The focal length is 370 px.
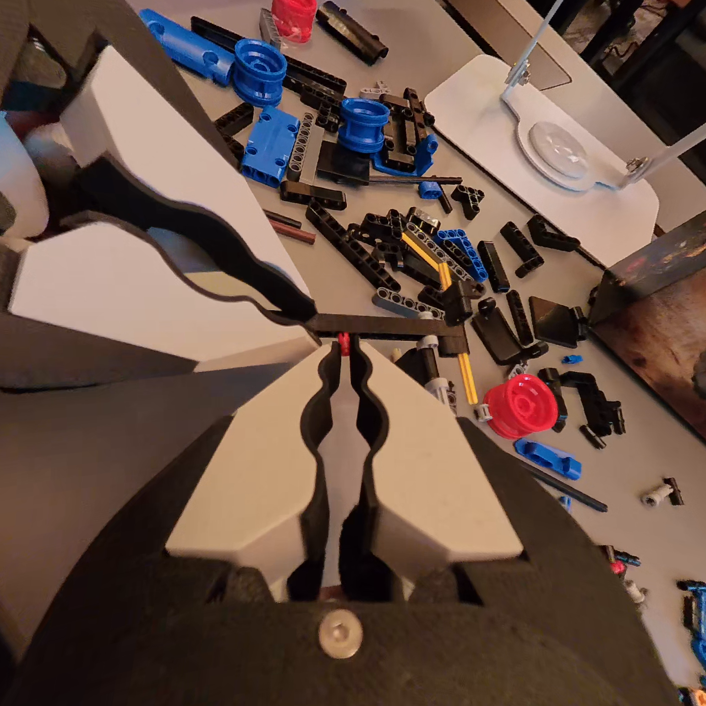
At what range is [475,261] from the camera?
24.3 cm

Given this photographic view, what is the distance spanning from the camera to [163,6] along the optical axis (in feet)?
0.829

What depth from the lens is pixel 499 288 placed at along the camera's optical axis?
0.797ft

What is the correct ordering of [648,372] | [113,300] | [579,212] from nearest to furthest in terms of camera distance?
[113,300] < [648,372] < [579,212]

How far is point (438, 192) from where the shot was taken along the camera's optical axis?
0.263 m

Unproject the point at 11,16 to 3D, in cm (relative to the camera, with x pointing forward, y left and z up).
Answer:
(6.8, 6.0, 5.9)

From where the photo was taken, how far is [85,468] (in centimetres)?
12.9

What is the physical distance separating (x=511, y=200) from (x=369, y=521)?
299mm

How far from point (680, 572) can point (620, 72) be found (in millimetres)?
1407

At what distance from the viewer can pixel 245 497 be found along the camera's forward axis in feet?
0.230

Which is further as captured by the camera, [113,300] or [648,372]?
[648,372]

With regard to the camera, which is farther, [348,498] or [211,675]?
[348,498]

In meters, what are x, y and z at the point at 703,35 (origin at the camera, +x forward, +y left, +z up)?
(0.993, -0.861, 0.775)

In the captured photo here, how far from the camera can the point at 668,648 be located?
178 mm

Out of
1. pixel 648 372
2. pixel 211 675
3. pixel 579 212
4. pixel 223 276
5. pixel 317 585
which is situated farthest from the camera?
pixel 579 212

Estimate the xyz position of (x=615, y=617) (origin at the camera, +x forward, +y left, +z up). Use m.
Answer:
(0.053, -0.039, -0.040)

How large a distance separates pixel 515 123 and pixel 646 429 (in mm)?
278

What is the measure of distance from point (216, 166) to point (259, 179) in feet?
0.389

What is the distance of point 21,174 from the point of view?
88mm

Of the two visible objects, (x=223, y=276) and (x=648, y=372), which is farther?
(x=648, y=372)

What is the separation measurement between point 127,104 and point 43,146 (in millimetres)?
23

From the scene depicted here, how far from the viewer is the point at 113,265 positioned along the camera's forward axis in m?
0.082

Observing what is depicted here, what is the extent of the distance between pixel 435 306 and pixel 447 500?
161 millimetres
